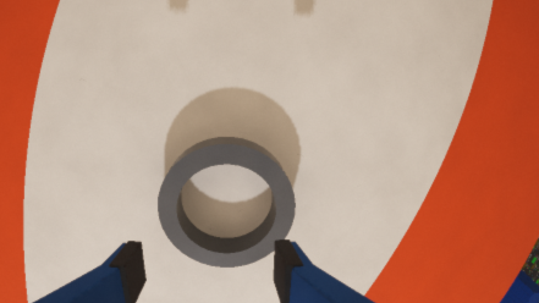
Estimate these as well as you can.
What's the spacing between the jaw tips and the spot at x=284, y=84 (m)?
0.139 m
What left/right and up/down correction puts the spot at x=521, y=192 dead ahead of the jaws (m)?
0.389 m to the right, 0.005 m up
depth of the roll of tape seen at x=220, y=246
Use m.
0.242 m
